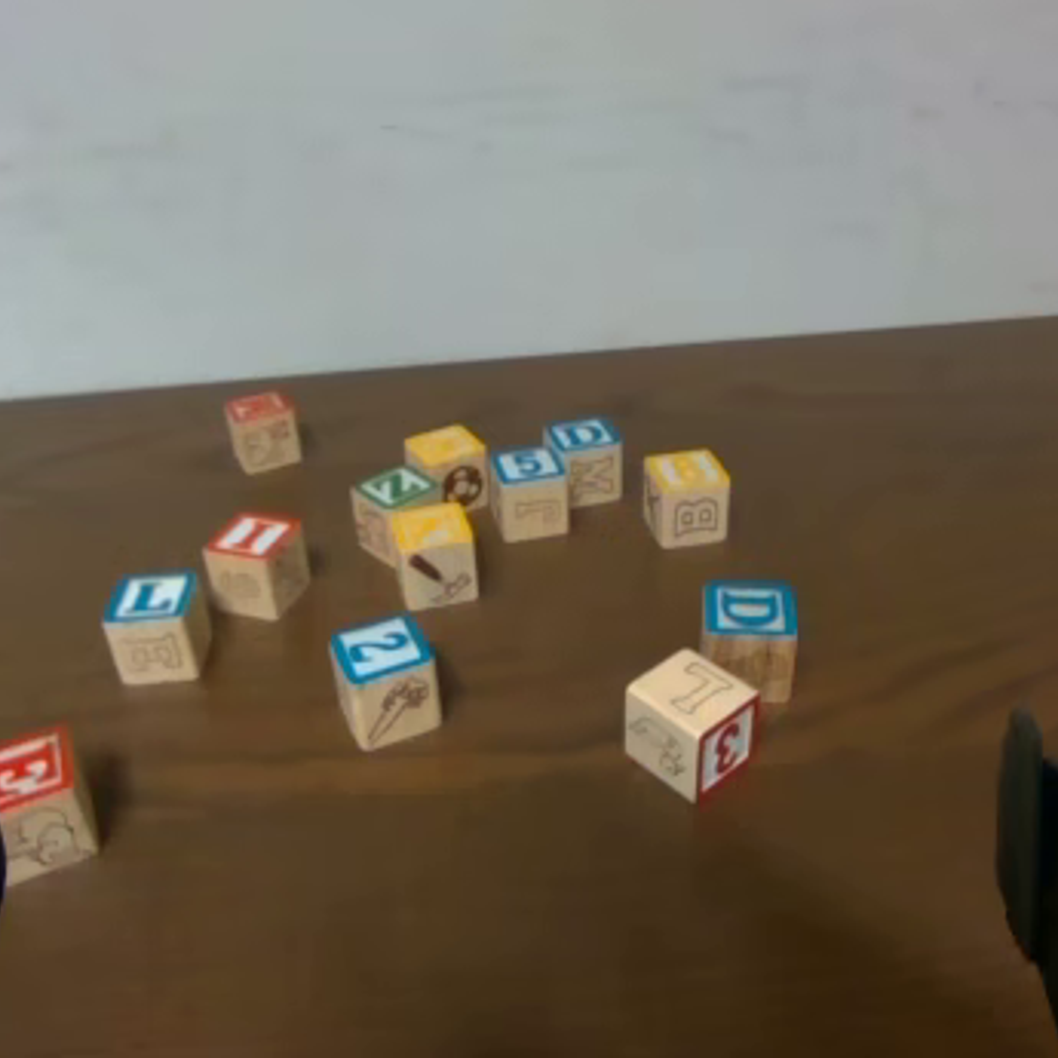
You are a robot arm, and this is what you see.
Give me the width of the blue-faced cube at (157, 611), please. Probably around 1.5 in.
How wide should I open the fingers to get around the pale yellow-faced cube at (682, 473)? My estimate is 1.4 in.
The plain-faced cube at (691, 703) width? About 1.7 in.
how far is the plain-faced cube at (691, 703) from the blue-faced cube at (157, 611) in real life Best guess: 7.8 in.
